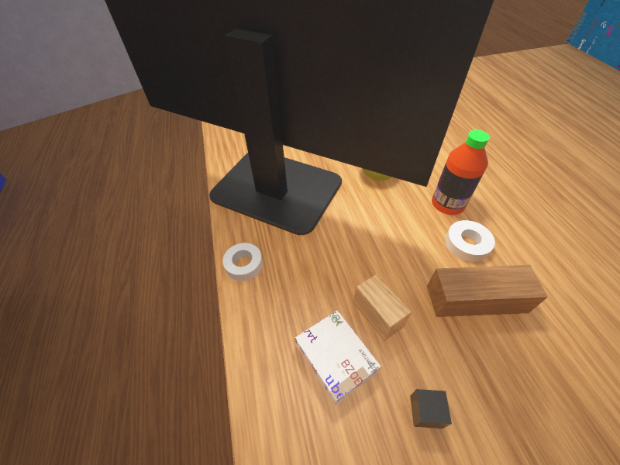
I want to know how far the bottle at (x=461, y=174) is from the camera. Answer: 51.5 centimeters
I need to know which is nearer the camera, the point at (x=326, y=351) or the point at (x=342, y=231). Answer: the point at (x=326, y=351)
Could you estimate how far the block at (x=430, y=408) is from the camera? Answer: 36.0 centimeters
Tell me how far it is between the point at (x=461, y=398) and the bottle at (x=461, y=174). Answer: 32.4 centimeters
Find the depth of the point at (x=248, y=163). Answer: 66.7 centimeters
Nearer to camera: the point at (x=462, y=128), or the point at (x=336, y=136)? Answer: the point at (x=336, y=136)
